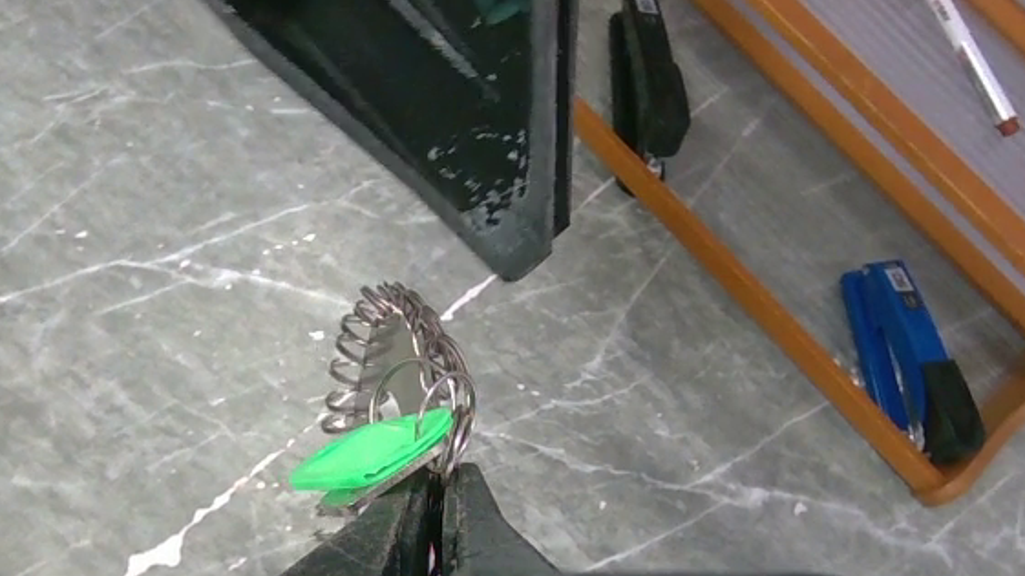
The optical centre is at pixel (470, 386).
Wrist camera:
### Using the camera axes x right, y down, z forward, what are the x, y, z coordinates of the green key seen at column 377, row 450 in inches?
(-0.7, 0.5, 5.5)

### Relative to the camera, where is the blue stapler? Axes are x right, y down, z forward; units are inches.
(11.9, 0.0, 18.9)

